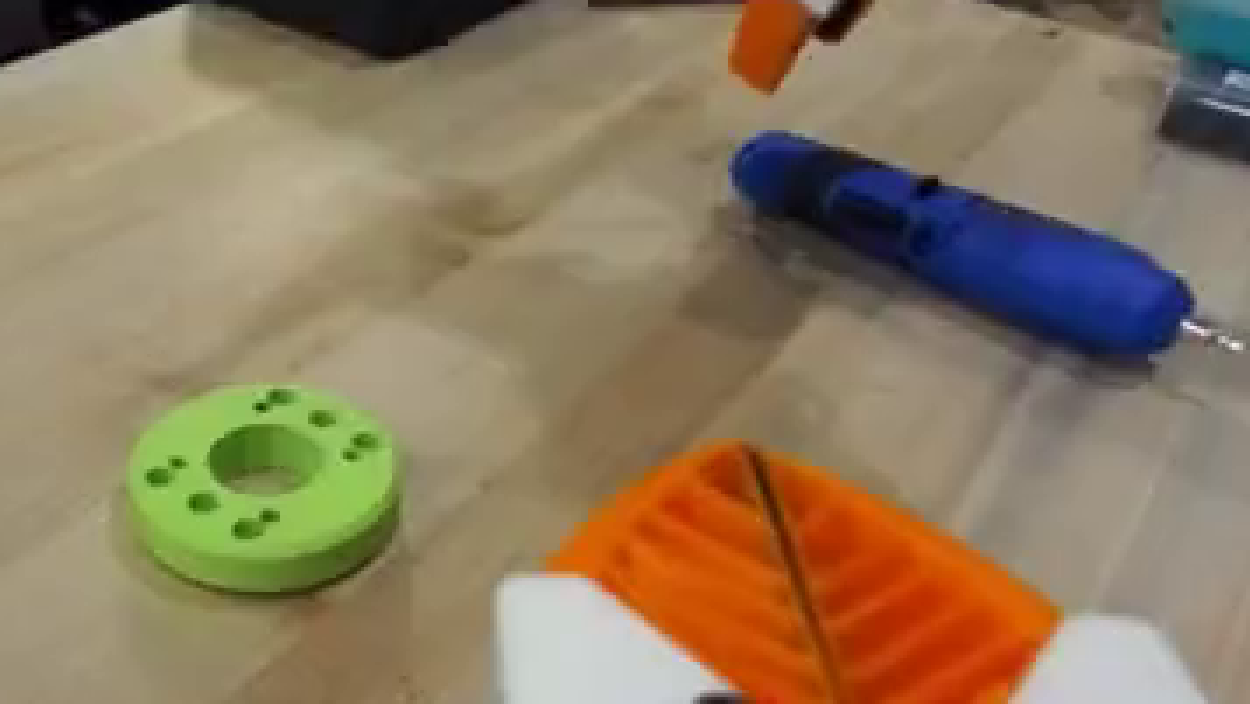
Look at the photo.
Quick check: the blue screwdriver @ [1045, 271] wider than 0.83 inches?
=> Yes.
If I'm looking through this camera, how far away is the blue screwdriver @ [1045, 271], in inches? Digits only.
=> 20.7
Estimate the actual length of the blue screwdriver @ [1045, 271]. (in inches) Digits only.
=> 9.2
